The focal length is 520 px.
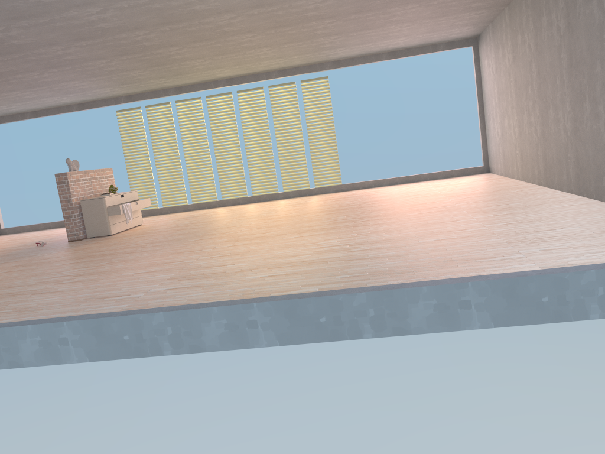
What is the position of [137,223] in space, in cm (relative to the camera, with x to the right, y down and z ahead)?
(-283, -6, 900)

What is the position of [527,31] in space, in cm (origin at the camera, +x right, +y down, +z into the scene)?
(284, -246, 659)

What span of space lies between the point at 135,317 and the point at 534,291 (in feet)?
6.52

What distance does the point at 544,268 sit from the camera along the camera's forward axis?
3.04 meters

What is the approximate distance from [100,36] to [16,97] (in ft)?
13.1

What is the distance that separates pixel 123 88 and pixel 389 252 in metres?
7.38

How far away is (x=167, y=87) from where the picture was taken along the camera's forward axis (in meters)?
10.2

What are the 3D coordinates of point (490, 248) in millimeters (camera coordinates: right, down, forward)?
(1329, 153, 3713)

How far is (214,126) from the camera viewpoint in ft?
34.3

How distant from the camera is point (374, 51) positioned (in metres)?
9.49

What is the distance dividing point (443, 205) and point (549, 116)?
5.28ft

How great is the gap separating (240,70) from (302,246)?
564 cm

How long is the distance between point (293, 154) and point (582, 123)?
5907mm

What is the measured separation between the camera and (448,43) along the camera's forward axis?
9.59 meters

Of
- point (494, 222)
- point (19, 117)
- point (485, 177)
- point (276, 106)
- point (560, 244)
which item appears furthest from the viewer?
point (19, 117)

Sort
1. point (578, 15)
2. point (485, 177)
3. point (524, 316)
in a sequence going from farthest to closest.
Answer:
point (485, 177) → point (578, 15) → point (524, 316)

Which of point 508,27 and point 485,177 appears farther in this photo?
point 485,177

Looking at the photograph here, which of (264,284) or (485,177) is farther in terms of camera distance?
(485,177)

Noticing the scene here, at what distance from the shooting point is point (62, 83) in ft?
27.5

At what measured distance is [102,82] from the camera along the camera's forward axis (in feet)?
28.8

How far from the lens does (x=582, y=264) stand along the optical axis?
3.00 m

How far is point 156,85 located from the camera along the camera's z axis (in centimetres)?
982
